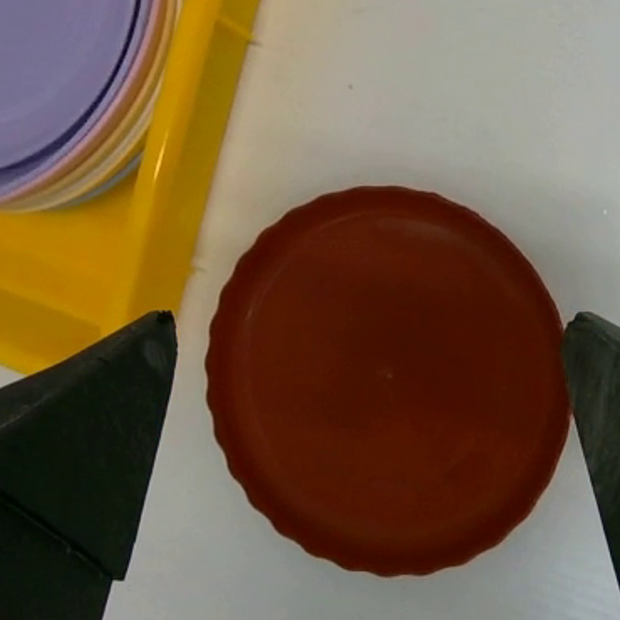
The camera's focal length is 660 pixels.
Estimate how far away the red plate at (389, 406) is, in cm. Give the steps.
Real span ≈ 17.3 cm
Edges: (387, 188), (387, 573)
Span in pixels = 573 − 188 = 385 px
Distance from the camera = focal length × real span ÷ span in pixels = 660 × 17.3 ÷ 385 = 29.7 cm
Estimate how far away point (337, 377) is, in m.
0.316
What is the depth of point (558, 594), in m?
0.280
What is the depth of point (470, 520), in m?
0.291
